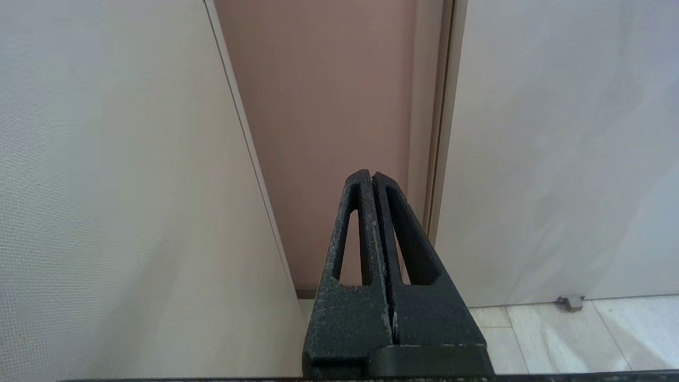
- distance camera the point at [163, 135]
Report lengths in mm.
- around 273mm
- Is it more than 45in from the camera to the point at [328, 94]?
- nope
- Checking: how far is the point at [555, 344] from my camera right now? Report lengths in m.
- around 0.711m
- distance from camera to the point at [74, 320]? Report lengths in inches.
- around 7.2in
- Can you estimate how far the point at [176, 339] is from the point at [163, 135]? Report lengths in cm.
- around 16.6cm
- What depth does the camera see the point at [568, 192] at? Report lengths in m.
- around 0.570m
